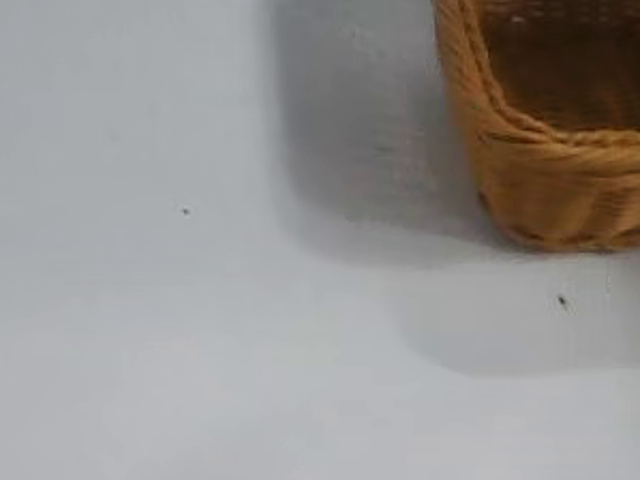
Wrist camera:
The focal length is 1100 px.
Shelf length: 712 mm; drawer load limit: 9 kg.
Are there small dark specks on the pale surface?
Yes, there are.
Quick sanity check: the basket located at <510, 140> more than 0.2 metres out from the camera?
Yes.
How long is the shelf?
The shelf is 712 mm long.
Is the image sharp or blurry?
Somewhat blurry.
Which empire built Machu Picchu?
Machu Picchu was built by the Inca Empire.
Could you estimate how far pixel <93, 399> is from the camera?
Around 0.388 metres.
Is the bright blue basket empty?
The basket is not blue; it is a brownish-orange colour.
